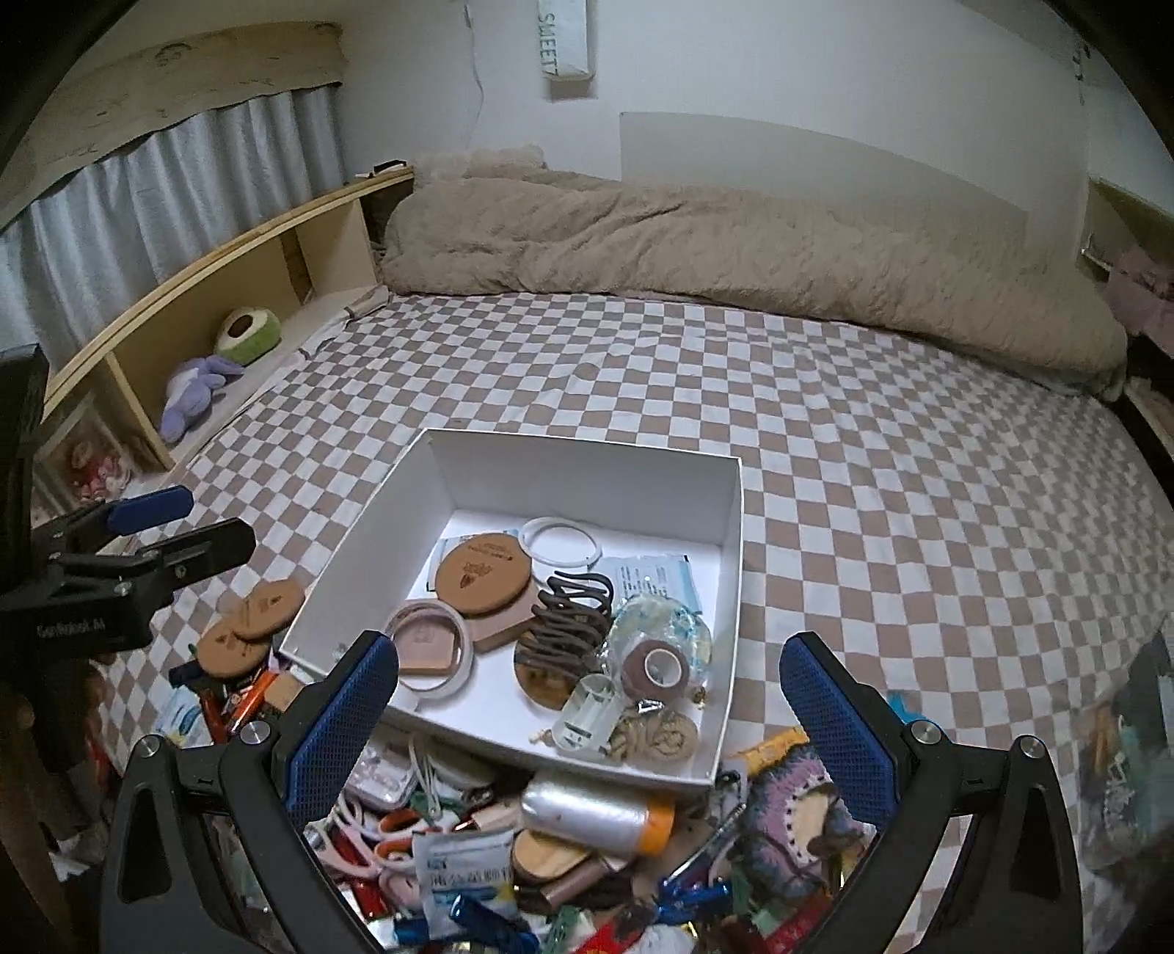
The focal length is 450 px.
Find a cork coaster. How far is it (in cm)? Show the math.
Position in the image: (483, 574)
Edge pixels: (444, 601), (521, 549)
Apparent size = √((521 − 444)² + (601 − 549)²) = 93 px
True size ≈ 8.8 cm
Distance = focal length × true size / apparent size = 450 × 8.8 / 93 = 42.6 cm
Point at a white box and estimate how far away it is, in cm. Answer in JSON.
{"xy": [646, 501], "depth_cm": 43.3}
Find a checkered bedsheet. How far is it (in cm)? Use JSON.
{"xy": [972, 531], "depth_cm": 41.9}
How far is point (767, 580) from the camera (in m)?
0.42
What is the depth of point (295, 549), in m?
0.48
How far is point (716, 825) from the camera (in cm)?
24.6
